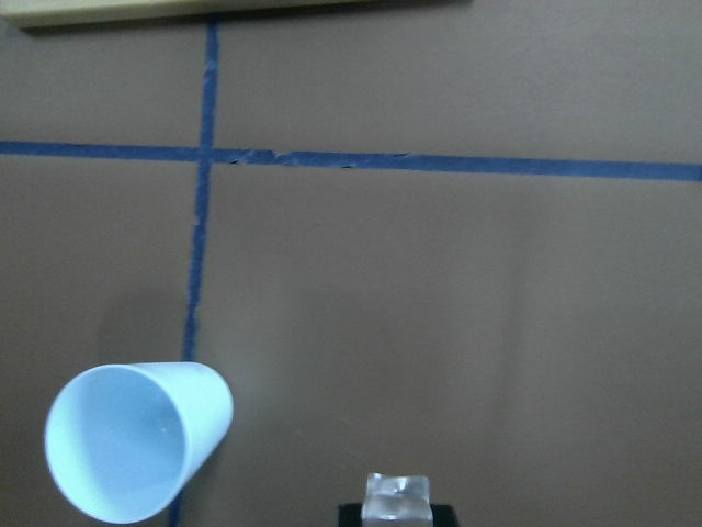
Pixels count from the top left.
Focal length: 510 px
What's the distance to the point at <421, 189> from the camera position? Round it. 31 cm
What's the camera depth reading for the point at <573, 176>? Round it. 30 cm
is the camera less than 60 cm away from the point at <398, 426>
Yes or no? Yes
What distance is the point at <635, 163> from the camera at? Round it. 30 cm
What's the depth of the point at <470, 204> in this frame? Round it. 31 cm
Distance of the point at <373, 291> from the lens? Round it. 32 cm
